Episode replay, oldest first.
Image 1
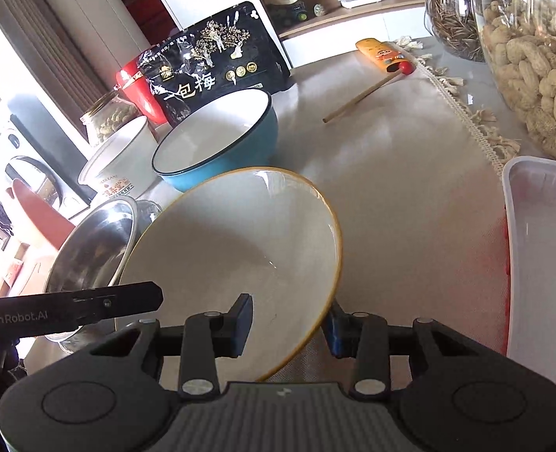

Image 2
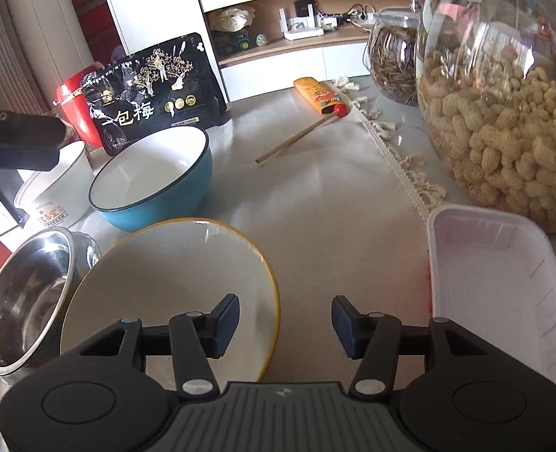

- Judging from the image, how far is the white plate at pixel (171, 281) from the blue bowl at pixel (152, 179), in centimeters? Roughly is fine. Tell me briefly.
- Just about 17 centimeters.
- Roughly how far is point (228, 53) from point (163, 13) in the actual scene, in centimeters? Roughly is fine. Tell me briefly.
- My estimate is 46 centimeters.
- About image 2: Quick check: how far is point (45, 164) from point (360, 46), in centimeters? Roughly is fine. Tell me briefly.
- I get 173 centimeters.
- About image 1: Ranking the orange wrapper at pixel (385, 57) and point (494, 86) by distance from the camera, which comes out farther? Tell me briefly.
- the orange wrapper at pixel (385, 57)
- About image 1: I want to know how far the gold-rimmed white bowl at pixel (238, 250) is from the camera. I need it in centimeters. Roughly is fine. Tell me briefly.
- The camera is 19 centimeters from the gold-rimmed white bowl at pixel (238, 250).
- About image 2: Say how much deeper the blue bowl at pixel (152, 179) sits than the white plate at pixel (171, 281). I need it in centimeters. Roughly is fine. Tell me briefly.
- About 12 centimeters further away.
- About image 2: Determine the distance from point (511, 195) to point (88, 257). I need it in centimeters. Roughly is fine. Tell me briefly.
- They're about 37 centimeters apart.
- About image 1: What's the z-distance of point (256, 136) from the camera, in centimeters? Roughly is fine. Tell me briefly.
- Estimated at 24 centimeters.
